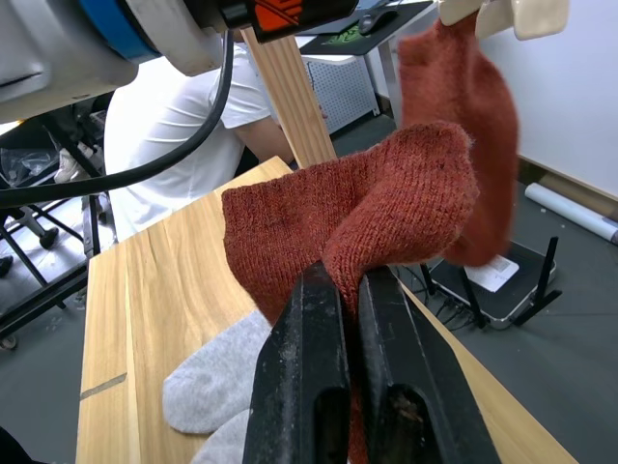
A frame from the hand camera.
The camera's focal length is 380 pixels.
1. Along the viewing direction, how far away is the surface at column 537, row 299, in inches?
34.3 inches
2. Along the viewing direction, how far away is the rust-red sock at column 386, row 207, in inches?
3.5 inches
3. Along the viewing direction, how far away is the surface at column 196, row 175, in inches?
35.7 inches
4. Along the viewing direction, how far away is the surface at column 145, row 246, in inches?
19.8 inches
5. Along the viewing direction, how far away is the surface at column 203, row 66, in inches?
4.8 inches
